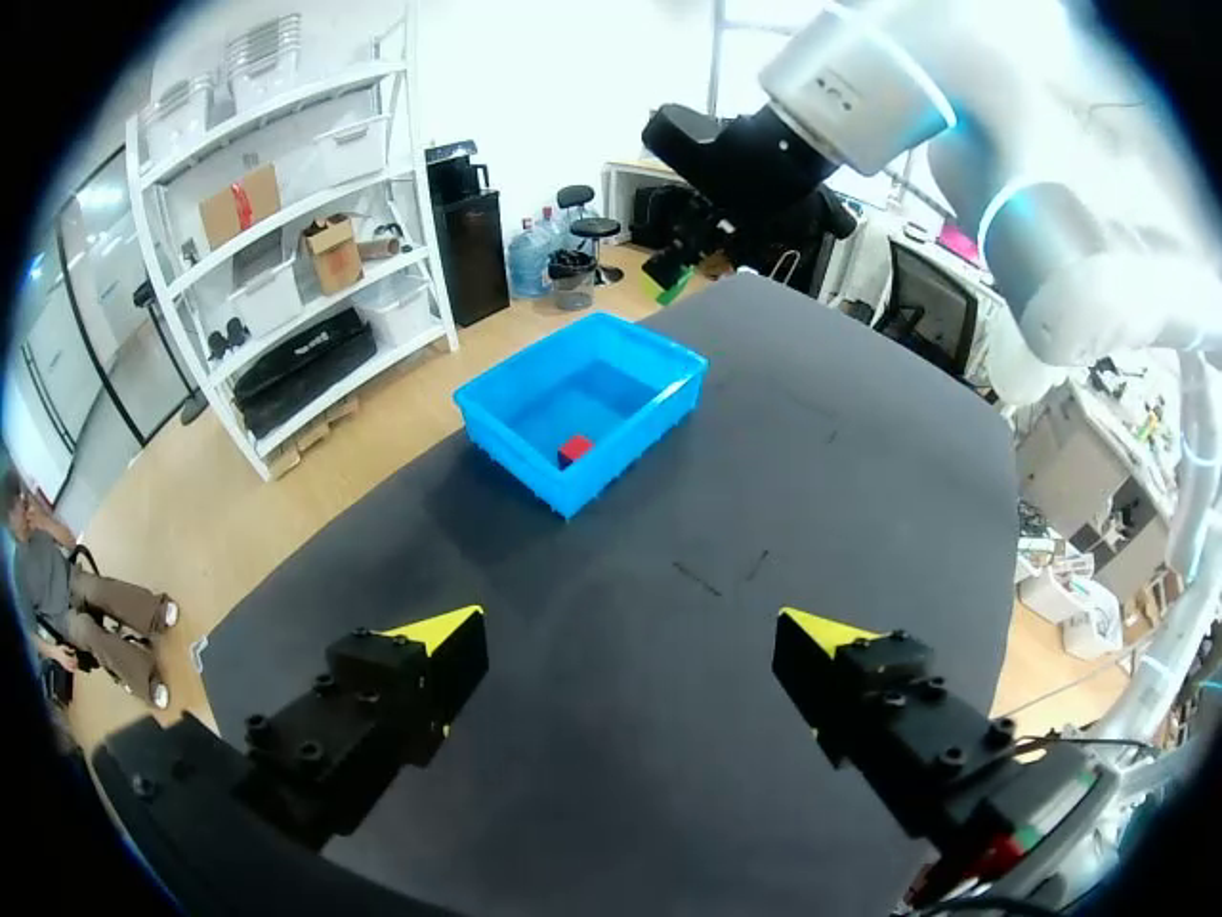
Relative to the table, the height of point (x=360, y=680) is 0.238 m.
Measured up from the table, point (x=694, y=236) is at 0.243 m.
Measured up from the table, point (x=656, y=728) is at 0.000 m.
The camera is 0.316 m above the table.
